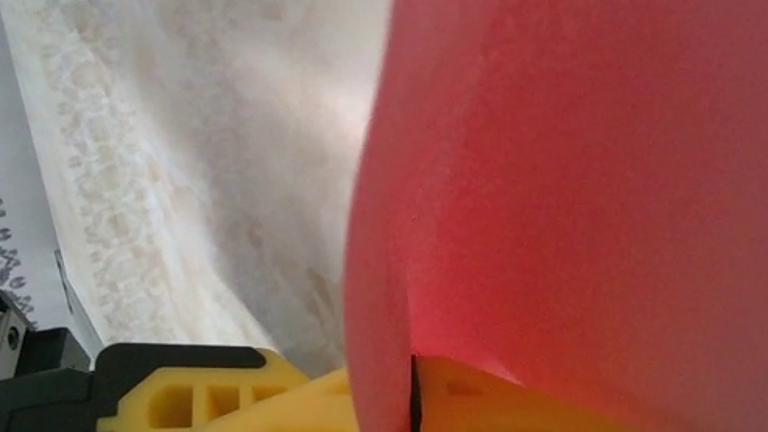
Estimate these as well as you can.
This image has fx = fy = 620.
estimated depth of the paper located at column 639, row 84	7.2 cm
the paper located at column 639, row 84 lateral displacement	Right 2.7 cm
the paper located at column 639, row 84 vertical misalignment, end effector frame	Up 4.8 cm
